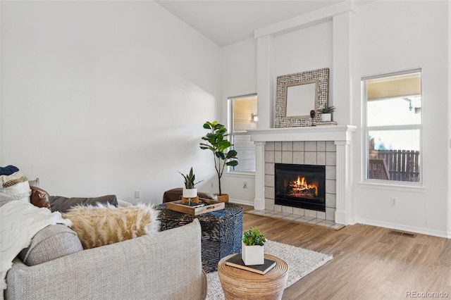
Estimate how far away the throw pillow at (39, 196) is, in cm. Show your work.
Opposite edges: (39, 187), (39, 207)
Actual size ≈ 18.3 cm
Size in the image = 207 - 187 = 20 px
Focal length ≈ 300 px
Depth = focal length * actual size / size in the image = 300 * 18.3 / 20 = 274.5 cm
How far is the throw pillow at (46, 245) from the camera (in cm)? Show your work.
Opposite edges: (17, 257), (78, 238)
Actual size ≈ 24.8 cm
Size in the image = sqrt((78 - 17)^2 + (257 - 238)^2) = 64 px
Depth = focal length * actual size / size in the image = 300 * 24.8 / 64 = 116.2 cm
